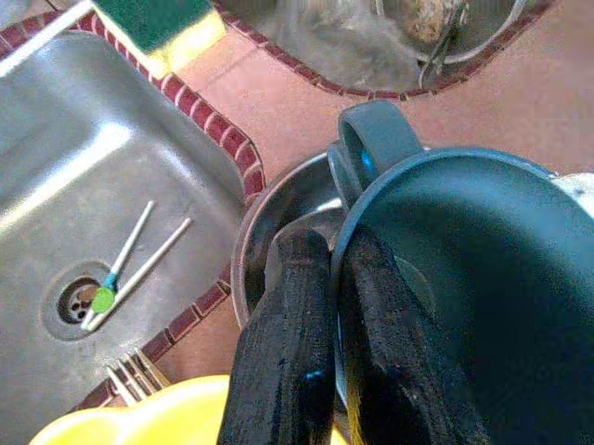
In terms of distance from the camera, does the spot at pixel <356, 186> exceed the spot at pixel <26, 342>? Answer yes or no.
no
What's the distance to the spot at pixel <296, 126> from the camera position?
It's 250 mm away.
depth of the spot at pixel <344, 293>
69 mm, roughly.
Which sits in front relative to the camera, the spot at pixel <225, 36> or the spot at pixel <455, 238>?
The spot at pixel <455, 238>, I think.
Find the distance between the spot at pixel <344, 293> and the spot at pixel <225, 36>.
Just about 285 mm.
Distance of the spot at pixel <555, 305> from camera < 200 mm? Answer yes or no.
yes
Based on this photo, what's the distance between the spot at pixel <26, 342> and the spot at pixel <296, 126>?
That's roughly 371 mm.
